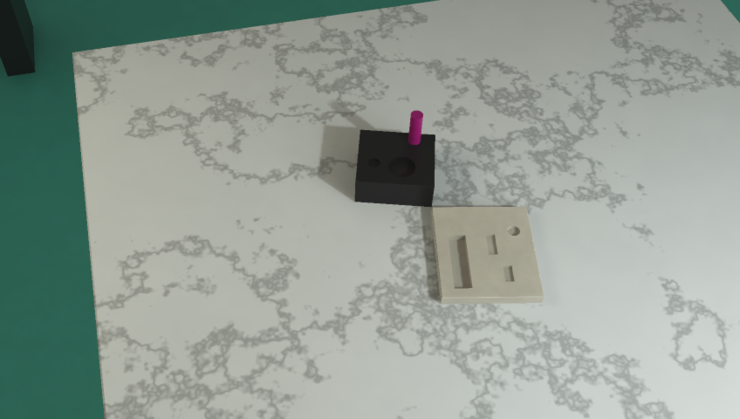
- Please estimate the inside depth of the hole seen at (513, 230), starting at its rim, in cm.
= 0.5
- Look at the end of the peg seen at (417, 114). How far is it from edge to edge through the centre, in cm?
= 1.4
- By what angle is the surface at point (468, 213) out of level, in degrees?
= 0
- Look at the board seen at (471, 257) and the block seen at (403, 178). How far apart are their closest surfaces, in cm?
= 0.9
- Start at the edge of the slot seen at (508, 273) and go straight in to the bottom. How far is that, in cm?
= 0.3
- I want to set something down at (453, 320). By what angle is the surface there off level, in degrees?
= 0
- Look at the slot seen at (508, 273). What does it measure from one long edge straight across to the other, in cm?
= 1.0
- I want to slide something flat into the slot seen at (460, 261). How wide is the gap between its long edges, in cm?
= 1.9
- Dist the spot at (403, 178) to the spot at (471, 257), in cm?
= 11.8
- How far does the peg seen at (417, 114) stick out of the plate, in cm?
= 4.2
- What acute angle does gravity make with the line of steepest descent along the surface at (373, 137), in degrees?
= 90
